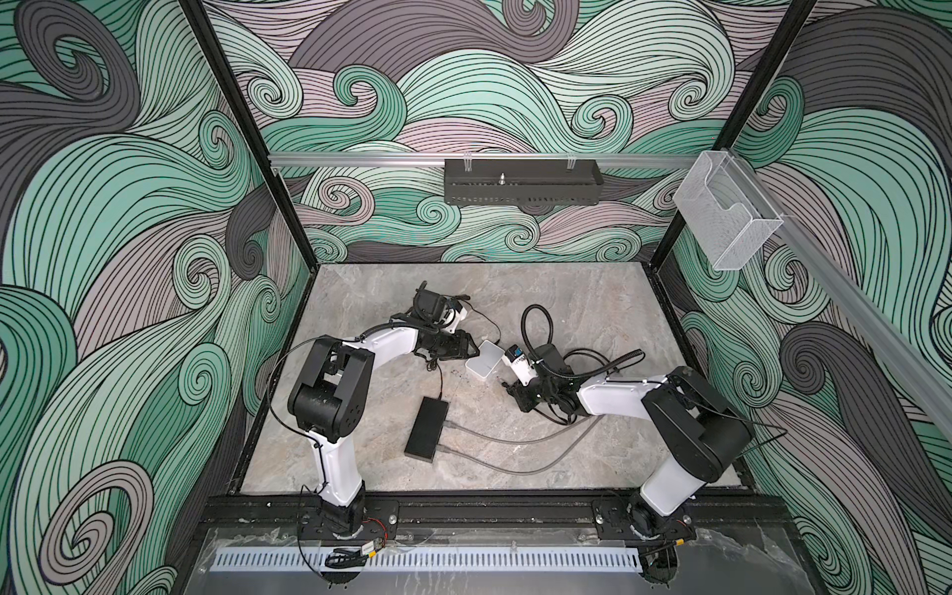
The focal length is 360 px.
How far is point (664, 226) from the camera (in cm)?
118.0
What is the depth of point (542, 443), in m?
0.858
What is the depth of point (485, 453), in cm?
84.1
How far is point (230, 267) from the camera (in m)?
0.865
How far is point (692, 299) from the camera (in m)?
1.096
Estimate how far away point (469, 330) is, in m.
1.073
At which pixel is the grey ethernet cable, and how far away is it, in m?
(450, 424), 0.873 m
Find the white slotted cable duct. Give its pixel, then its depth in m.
(224, 559), 0.704 m
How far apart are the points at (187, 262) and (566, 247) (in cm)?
105.3
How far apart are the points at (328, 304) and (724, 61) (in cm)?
121.1
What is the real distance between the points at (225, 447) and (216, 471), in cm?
5.1
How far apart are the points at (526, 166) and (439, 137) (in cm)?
24.7
